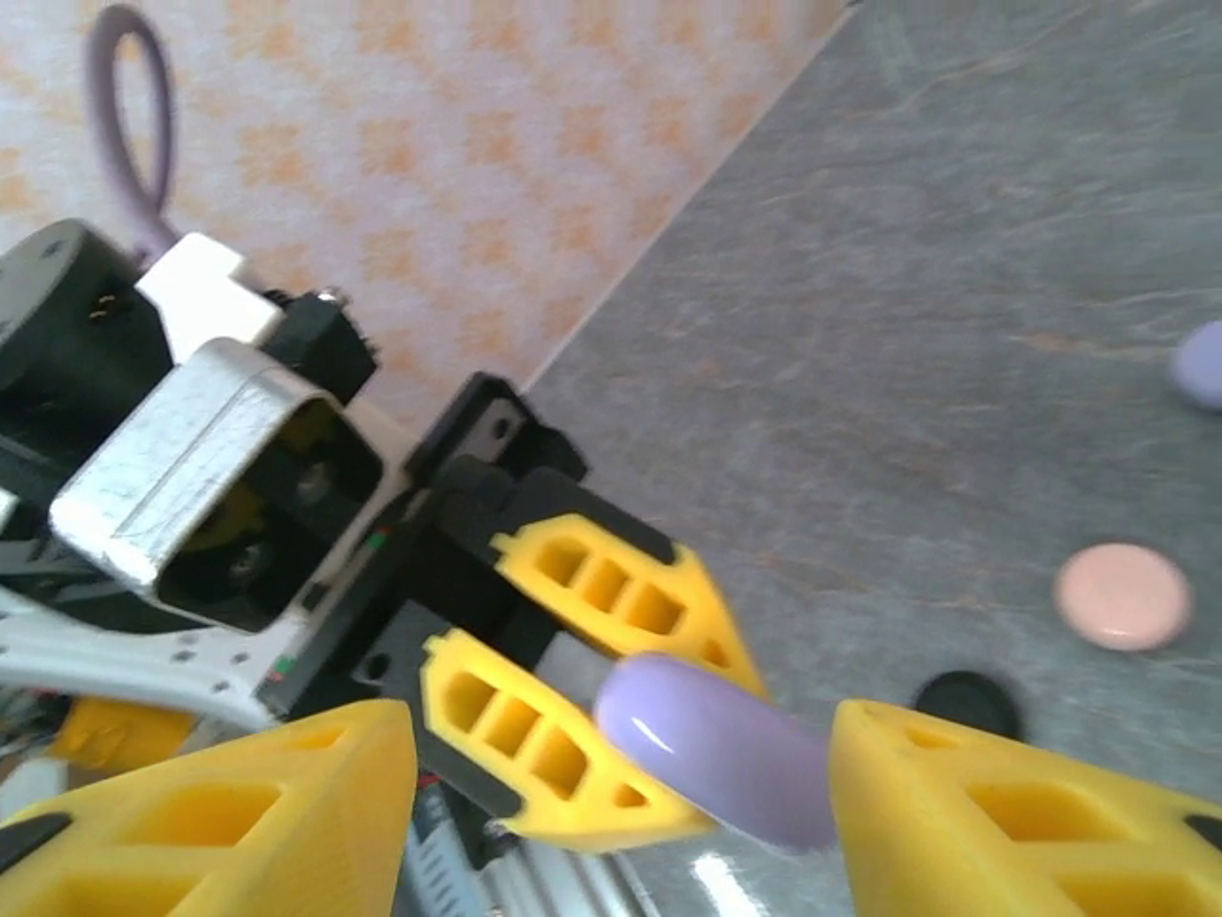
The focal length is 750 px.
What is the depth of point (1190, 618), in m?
0.330
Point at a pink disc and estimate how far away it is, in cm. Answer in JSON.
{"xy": [1117, 593], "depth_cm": 33.4}
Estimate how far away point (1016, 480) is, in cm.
40.6
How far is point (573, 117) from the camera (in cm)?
71.6
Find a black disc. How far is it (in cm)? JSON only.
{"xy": [965, 698], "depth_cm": 35.3}
